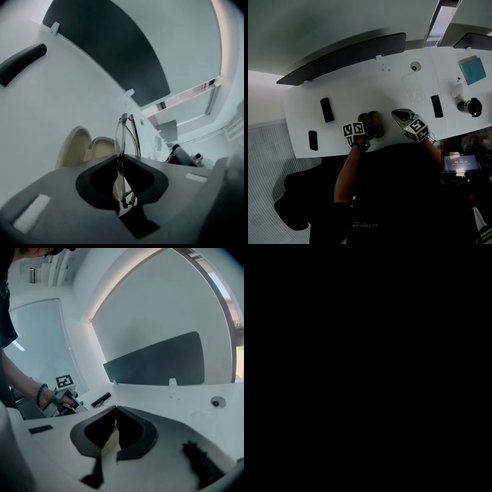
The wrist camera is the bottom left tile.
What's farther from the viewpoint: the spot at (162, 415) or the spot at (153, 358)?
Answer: spot at (153, 358)
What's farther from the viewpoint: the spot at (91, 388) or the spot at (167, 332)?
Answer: spot at (91, 388)
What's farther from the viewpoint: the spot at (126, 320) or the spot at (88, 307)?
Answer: spot at (88, 307)
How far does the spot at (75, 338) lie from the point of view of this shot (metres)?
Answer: 0.840
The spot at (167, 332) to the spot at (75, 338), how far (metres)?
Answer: 1.056
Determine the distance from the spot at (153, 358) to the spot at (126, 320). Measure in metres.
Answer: 0.441
